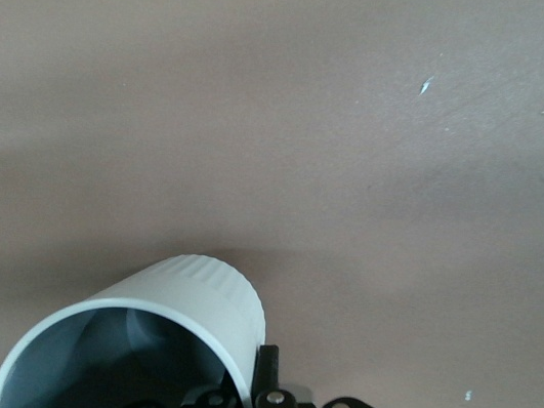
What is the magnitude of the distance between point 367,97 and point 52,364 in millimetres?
197

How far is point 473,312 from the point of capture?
0.23m

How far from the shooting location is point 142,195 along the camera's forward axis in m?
0.23

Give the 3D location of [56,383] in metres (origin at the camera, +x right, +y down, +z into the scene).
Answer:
(-0.083, 0.069, 0.150)

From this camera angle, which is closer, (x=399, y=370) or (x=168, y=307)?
(x=168, y=307)

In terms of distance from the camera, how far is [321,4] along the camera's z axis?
0.22 metres

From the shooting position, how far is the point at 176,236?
0.23 metres

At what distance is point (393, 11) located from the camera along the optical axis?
220 millimetres

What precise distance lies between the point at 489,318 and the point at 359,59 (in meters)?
0.17

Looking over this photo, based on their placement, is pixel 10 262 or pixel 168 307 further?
pixel 10 262

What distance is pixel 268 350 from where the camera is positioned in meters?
0.15

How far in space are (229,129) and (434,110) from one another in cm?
11.5

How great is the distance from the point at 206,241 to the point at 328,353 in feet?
0.33

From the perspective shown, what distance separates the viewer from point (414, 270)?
0.753 ft

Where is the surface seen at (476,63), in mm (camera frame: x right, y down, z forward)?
(114, -78, 220)

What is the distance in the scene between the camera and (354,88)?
0.22 m
